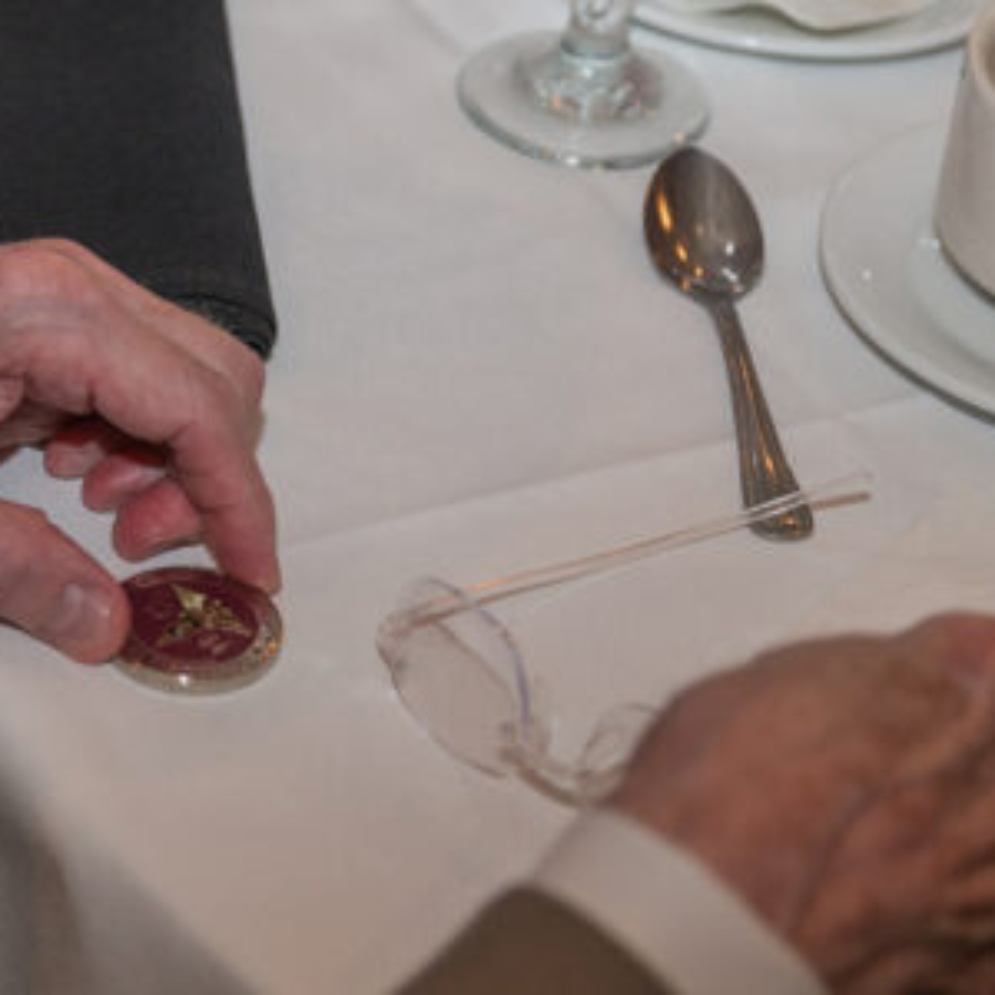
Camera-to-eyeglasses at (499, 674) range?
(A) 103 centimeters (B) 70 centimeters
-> B
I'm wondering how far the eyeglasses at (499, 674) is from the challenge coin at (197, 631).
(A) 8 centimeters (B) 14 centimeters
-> A
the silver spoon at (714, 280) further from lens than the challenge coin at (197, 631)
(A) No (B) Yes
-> B
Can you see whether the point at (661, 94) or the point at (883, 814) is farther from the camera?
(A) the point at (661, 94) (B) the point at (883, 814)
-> A
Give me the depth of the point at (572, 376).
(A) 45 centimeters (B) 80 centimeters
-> B
